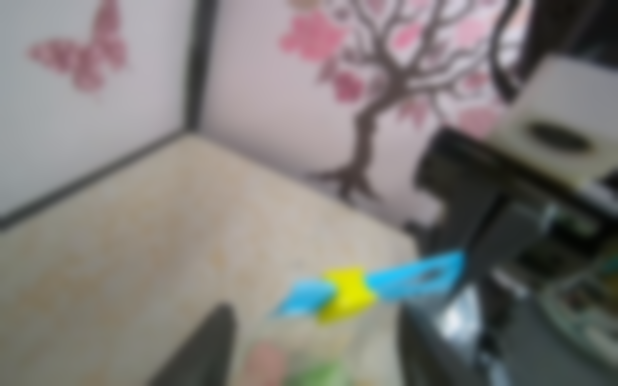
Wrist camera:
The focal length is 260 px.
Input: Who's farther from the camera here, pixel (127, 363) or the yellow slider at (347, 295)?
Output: Pixel (127, 363).
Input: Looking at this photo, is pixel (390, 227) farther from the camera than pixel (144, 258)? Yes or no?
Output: Yes.
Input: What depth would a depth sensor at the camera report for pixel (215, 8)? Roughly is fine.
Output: 615 millimetres.
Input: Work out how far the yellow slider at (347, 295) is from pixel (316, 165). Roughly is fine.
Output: 694 millimetres.
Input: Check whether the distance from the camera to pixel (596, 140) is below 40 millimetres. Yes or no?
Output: No.
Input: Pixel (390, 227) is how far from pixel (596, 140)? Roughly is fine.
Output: 672 millimetres.
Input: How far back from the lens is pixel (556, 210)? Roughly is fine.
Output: 138 millimetres.
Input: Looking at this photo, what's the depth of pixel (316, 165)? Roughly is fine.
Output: 772 millimetres.
